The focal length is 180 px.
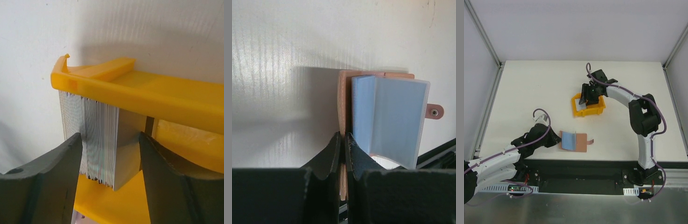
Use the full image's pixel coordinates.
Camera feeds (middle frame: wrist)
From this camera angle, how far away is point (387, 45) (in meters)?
0.207

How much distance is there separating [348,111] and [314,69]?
48mm

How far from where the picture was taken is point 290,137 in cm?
15.8

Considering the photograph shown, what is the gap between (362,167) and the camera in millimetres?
77

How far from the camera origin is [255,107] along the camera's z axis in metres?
0.134

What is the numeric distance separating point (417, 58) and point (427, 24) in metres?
0.047

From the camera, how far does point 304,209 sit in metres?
0.029

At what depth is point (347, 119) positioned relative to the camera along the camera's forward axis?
0.143 metres

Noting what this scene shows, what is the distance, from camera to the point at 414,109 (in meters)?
0.164

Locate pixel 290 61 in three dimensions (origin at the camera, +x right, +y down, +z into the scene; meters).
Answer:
(-0.042, -0.040, 0.143)

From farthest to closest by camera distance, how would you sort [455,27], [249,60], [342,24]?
1. [455,27]
2. [342,24]
3. [249,60]

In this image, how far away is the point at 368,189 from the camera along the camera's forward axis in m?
0.031

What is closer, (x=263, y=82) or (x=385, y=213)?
(x=385, y=213)

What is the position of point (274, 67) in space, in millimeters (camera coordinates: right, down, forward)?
(-53, -33, 136)

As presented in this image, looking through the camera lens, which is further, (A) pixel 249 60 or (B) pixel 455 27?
(B) pixel 455 27

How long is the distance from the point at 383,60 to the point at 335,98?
0.254 feet

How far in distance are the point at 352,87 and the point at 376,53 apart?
8.0 centimetres
